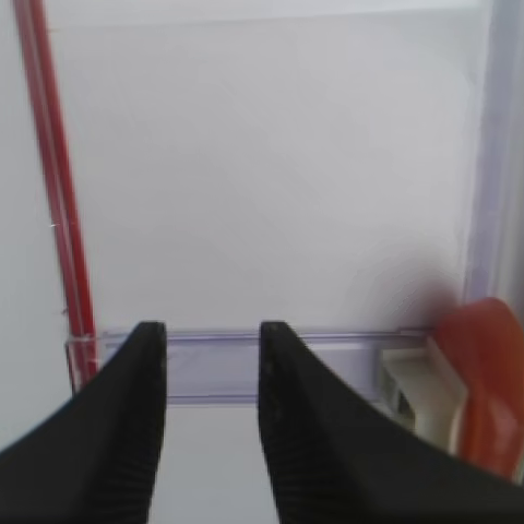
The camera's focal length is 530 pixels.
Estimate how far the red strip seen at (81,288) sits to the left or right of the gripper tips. left 5.4 cm
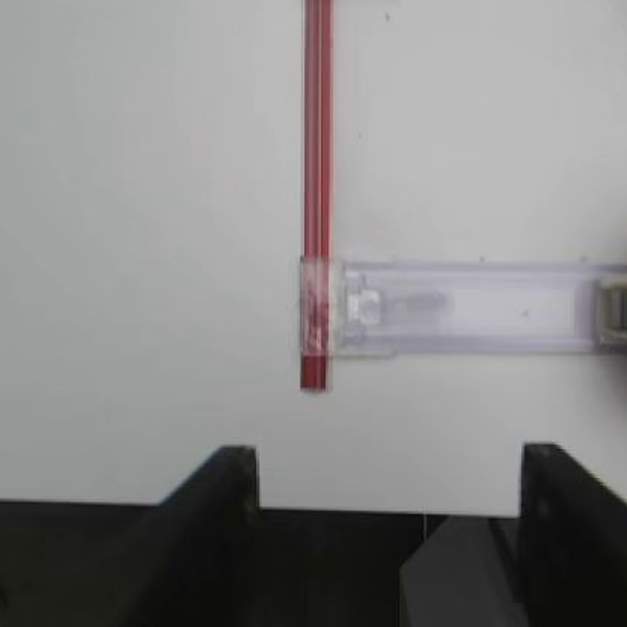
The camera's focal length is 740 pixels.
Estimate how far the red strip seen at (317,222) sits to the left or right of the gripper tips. left 2.5 cm
